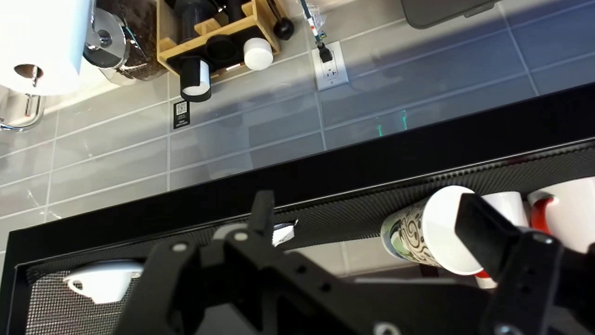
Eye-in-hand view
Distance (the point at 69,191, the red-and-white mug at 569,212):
110.2 cm.
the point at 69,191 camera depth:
94.7 cm.
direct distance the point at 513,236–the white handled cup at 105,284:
52.3 cm.
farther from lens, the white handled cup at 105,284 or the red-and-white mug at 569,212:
The white handled cup.
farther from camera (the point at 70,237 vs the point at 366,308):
The point at 70,237.
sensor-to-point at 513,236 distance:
12.4 cm.
